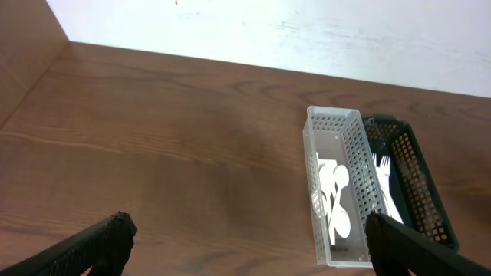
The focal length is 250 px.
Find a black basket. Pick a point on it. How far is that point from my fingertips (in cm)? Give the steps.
Where the fingertips would meet: at (244, 226), depth: about 9.5 cm
Black basket: at (393, 141), depth: about 62.0 cm
Forward = object depth - fingertip depth = 62.0 - 9.5 = 52.5 cm
Right of the fingertips: about 36.7 cm
Down from the fingertips: about -2.6 cm
Straight-line distance = sqrt(forward^2 + right^2 + down^2) = sqrt(52.5^2 + 36.7^2 + (-2.6)^2) = 64.1 cm
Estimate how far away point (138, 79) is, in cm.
69.9
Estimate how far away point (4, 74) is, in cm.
57.5
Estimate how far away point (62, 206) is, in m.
0.500
